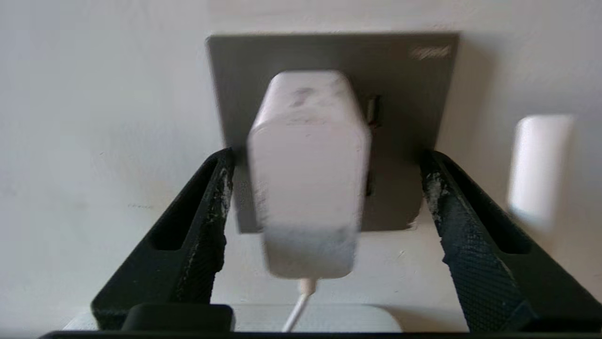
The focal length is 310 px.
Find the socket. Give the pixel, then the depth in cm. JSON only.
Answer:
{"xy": [404, 93], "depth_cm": 11.2}

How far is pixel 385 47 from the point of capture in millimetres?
106

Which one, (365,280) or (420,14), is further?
(365,280)

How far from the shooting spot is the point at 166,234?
0.08 meters

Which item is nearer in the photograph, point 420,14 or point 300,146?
point 300,146

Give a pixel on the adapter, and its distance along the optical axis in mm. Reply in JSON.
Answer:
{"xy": [308, 174], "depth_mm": 82}

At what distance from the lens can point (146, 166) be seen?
14.9cm

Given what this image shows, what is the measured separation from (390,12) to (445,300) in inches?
7.05

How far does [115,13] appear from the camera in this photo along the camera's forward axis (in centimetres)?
11.4

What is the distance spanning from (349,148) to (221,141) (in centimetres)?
7.8

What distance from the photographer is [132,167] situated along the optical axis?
150mm

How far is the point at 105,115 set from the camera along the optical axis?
13.6cm

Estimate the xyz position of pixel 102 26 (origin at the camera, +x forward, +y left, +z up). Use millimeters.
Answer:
(116, 76, 57)

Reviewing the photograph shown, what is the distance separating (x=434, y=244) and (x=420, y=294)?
0.146 ft

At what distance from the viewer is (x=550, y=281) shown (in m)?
0.07

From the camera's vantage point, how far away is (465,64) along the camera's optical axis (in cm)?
12.4

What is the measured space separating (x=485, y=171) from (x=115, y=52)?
0.17 metres

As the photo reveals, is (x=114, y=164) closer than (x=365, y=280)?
Yes

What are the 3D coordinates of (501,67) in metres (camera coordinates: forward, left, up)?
(0.126, -0.083, 0.044)
